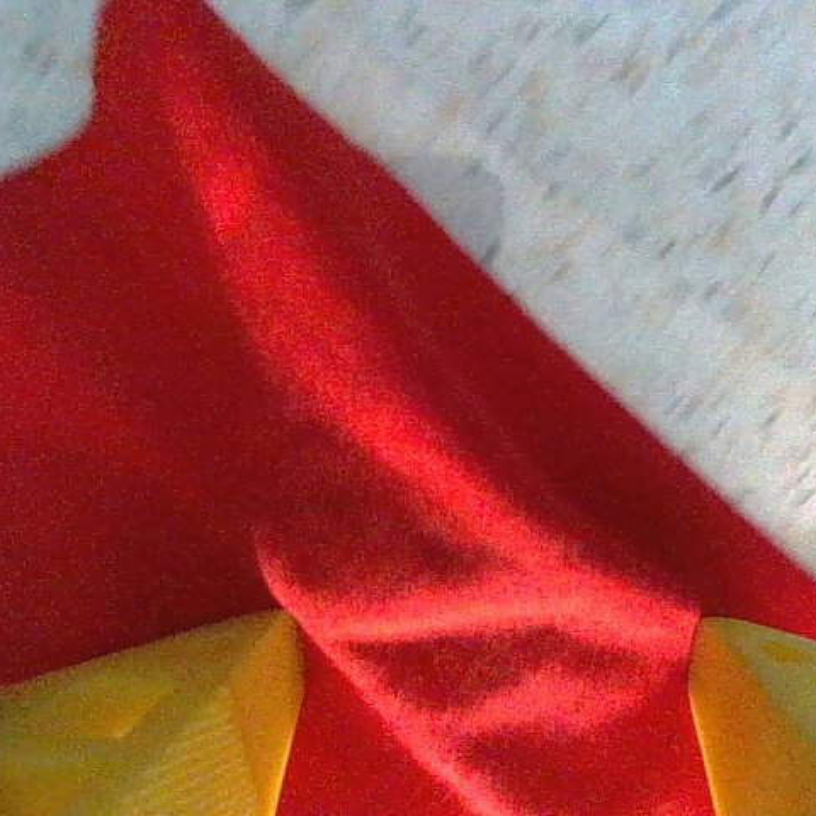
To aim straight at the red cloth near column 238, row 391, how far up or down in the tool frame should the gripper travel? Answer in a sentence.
In the eye-in-hand camera, the up/down gap between the gripper's aim and the red cloth near column 238, row 391 is 3.5 cm up.
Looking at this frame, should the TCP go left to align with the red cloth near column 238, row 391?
yep
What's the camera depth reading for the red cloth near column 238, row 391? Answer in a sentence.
The camera's distance to the red cloth near column 238, row 391 comes out to 8.8 cm.
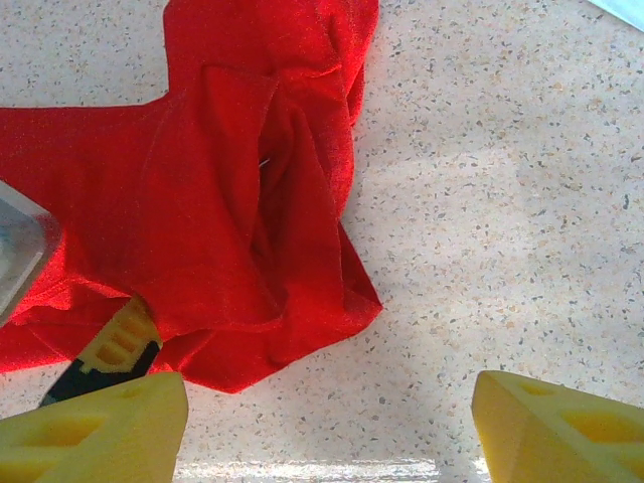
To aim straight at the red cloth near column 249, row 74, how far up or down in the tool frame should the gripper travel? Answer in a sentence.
In the eye-in-hand camera, the up/down gap between the gripper's aim and the red cloth near column 249, row 74 is 6.4 cm up.
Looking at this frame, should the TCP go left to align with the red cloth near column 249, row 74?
yep
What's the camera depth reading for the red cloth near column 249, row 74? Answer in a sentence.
The camera's distance to the red cloth near column 249, row 74 comes out to 14.9 cm.
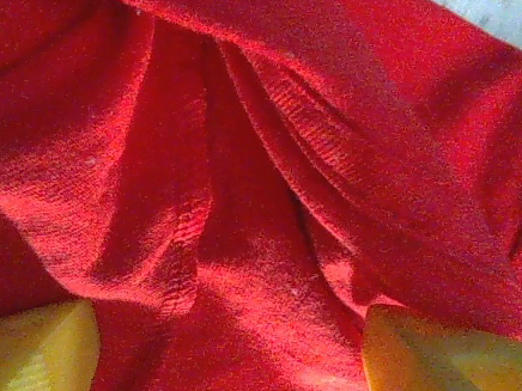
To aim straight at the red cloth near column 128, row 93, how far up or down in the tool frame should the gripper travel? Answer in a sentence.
In the eye-in-hand camera, the up/down gap between the gripper's aim and the red cloth near column 128, row 93 is 4.4 cm up.
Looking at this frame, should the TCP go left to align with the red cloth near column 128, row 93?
yep
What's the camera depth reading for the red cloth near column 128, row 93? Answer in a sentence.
The camera's distance to the red cloth near column 128, row 93 comes out to 8.6 cm.
